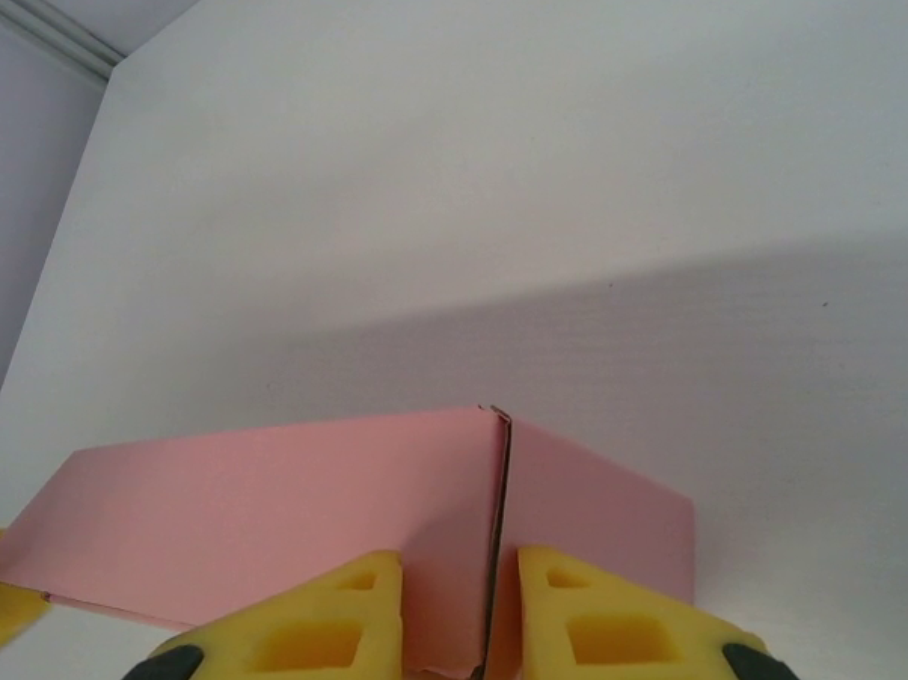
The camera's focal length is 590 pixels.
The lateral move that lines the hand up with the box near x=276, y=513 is 0.036 m to the left.
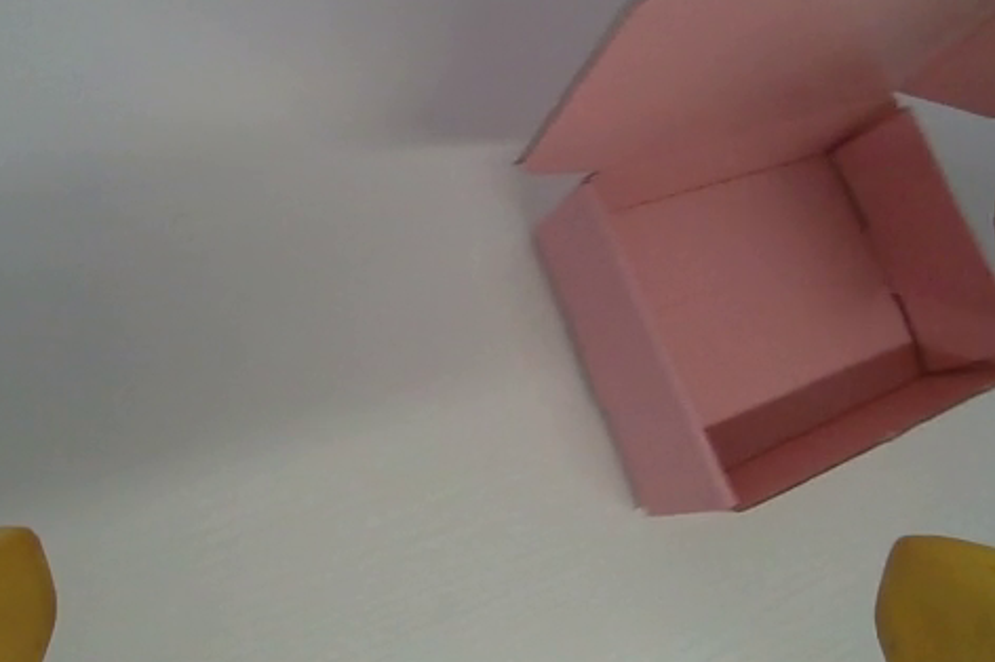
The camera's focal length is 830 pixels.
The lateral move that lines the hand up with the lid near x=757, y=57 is 0.070 m to the right.
